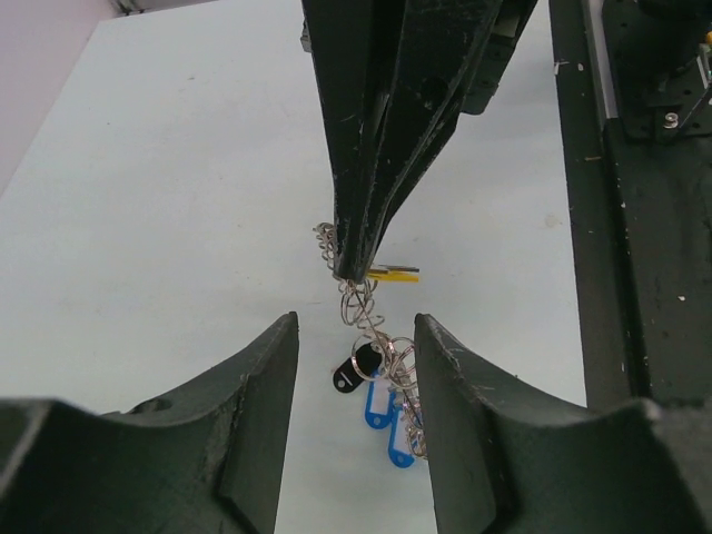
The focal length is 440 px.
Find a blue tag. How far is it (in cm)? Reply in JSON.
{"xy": [398, 453], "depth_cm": 32.3}
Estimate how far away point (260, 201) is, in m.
0.474
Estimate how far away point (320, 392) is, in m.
0.366
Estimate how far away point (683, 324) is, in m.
0.319
